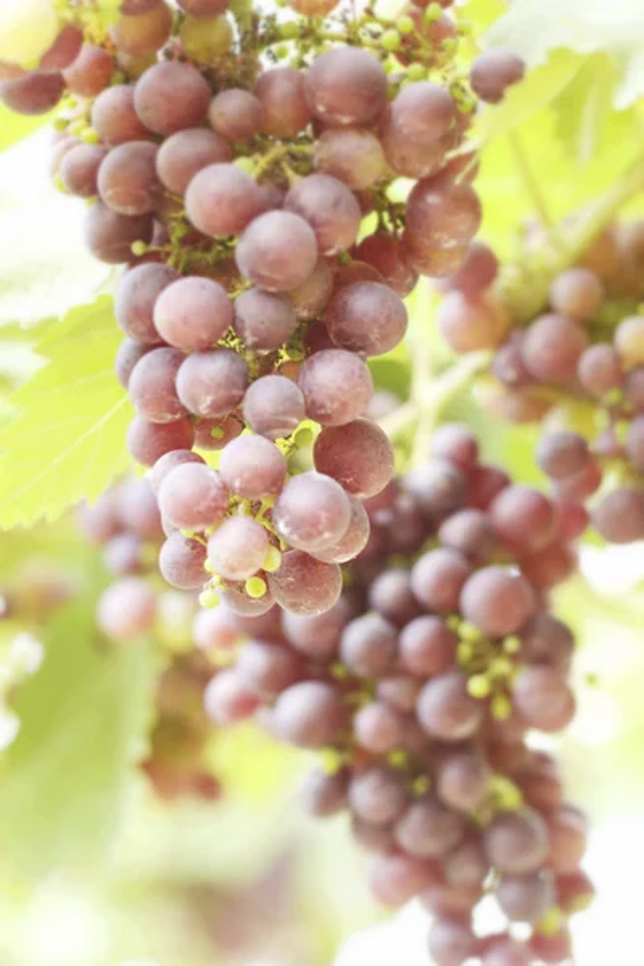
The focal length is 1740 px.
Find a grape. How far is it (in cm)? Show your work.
Position in the image: (346, 87)
Opposite edges: (305, 81), (385, 94)
Size in the image = sqrt((385 - 305)^2 + (94 - 81)^2) = 81 px
Real size: about 1.8 cm
Depth = focal length * real size / size in the image = 1740 * 1.8 / 81 = 38.7 cm
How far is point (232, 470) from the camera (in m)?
0.35
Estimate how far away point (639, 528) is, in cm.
53.4
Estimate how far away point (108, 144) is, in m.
0.40
